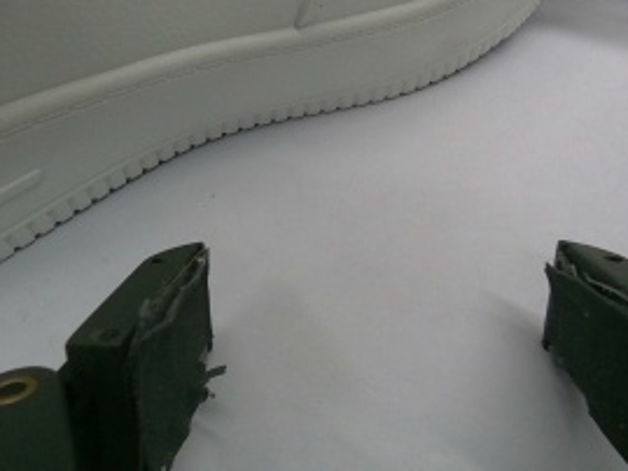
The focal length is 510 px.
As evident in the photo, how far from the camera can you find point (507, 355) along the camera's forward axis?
0.10 metres

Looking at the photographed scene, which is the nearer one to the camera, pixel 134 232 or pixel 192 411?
pixel 192 411

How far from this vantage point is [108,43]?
0.359 feet

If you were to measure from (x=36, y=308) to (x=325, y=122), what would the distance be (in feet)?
0.30

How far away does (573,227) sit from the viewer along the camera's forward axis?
11.7cm

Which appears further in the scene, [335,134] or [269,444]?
[335,134]

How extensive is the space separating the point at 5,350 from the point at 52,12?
65mm

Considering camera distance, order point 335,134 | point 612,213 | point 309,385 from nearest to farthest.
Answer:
point 309,385, point 612,213, point 335,134

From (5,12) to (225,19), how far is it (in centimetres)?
4.4

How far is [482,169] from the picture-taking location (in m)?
0.14

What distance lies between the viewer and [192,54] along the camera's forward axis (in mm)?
121

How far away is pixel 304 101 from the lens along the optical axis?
146 mm

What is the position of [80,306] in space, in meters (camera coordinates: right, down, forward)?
(-0.046, 0.014, 0.102)

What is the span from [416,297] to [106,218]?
74mm

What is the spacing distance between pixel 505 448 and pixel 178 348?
62mm

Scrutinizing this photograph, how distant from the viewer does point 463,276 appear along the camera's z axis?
0.12 meters

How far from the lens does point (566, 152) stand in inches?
5.52

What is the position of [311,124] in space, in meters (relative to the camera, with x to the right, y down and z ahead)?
(0.000, -0.033, 0.153)

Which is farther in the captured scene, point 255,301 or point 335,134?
point 335,134

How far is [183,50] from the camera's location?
4.71 inches

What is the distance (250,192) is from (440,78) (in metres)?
0.07

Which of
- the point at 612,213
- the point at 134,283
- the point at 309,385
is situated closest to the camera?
the point at 134,283

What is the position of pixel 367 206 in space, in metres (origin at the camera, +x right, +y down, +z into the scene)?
(0.014, -0.007, 0.131)
